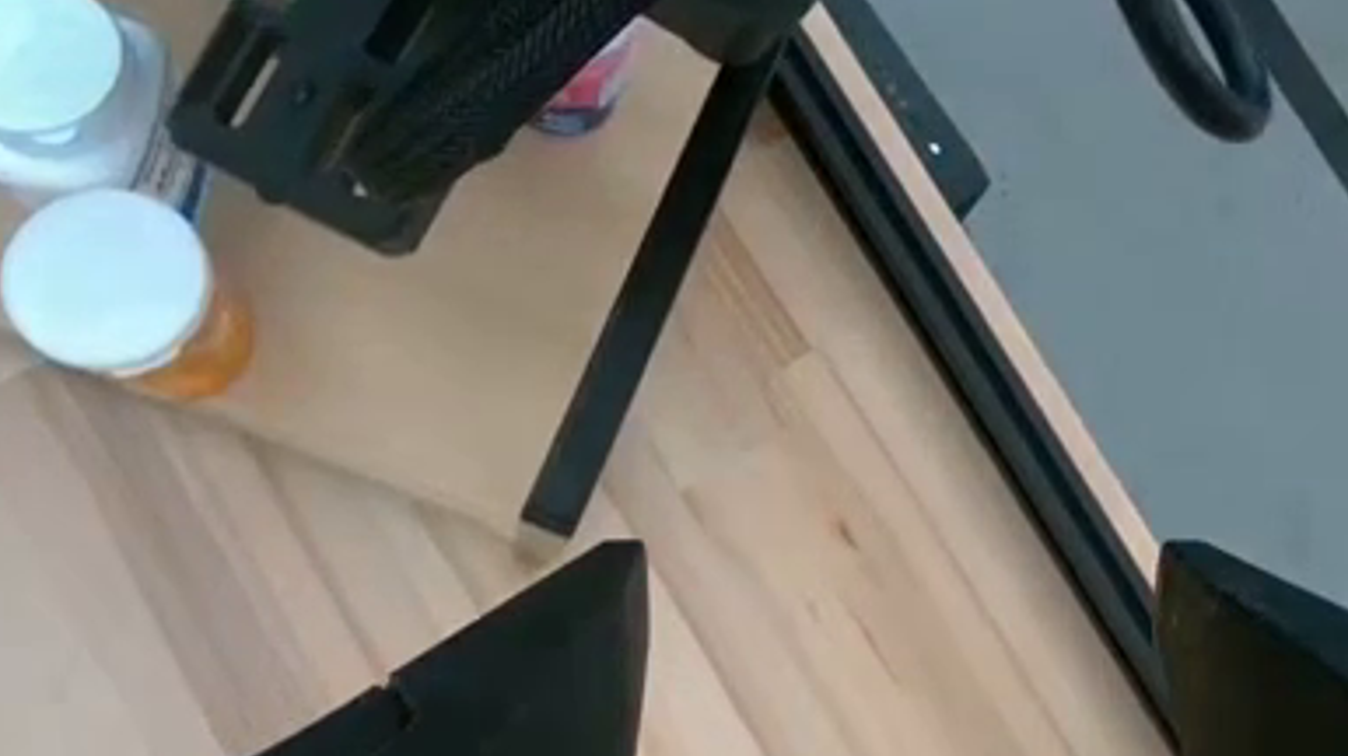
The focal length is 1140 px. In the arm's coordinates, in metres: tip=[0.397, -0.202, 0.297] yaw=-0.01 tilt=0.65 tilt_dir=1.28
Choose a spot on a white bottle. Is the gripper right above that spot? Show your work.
White bottle: pixel (50, 64)
Spot straight below the gripper: (659, 659)
Offset right in the picture: about -0.157 m
Offset up in the picture: about 0.130 m
Picture right, in the arm's axes = (cos(yaw), sin(yaw)) = (cos(-0.01), sin(-0.01)) = (1.000, -0.010)
Picture up, in the arm's axes = (-sin(yaw), cos(yaw)) = (0.010, 1.000)
Move = offset right * picture right + offset up * picture up = -0.157 * (1.000, -0.010) + 0.130 * (0.010, 1.000) = (-0.156, 0.132) m
New position = tip + move = (0.397, -0.202) + (-0.156, 0.132) = (0.241, -0.070) m
Distance to move = sqrt((-0.156)^2 + 0.132^2) = 0.204 m
Lined up (within 0.02 m)? 0.204 >= 0.02, so no
